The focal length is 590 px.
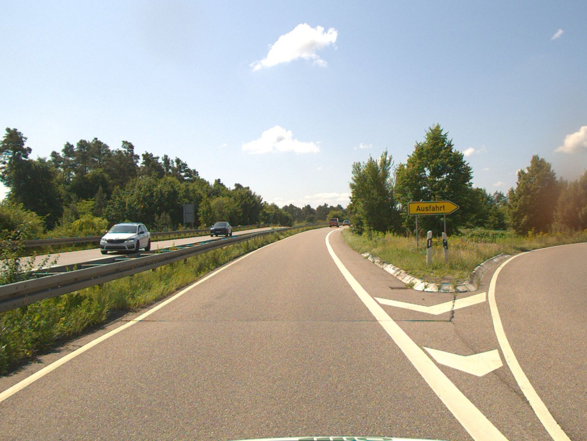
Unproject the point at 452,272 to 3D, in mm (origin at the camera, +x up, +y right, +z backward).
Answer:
(-1303, 4166, -15407)

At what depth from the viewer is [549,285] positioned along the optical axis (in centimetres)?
1424

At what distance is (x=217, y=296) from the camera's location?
12880mm

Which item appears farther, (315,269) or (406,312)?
(315,269)

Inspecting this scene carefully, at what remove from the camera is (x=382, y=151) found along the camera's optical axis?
44746 mm

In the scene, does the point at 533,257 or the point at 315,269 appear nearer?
the point at 315,269

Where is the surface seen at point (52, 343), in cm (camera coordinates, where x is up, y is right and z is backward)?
(-141, -289, -723)

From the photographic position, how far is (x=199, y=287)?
1459 centimetres

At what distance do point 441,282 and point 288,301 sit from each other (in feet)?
12.5

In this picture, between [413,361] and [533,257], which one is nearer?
[413,361]

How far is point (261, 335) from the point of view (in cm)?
832

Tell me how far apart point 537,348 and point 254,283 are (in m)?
8.94

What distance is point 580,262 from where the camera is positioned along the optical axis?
73.8 feet

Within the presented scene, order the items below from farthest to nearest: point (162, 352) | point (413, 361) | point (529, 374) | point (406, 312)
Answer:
1. point (406, 312)
2. point (162, 352)
3. point (413, 361)
4. point (529, 374)

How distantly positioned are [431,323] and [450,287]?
417 centimetres

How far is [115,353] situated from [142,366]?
2.99ft

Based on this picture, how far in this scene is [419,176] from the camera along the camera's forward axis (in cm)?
3379

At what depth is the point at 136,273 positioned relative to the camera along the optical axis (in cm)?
1240

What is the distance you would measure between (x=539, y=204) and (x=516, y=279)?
5500 cm

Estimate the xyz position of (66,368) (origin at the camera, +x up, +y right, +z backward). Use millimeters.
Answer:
(-1524, -2448, -6504)

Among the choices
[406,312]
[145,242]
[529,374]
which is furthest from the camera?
[145,242]

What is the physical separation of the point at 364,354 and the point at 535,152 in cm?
6740

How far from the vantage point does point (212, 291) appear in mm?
13862
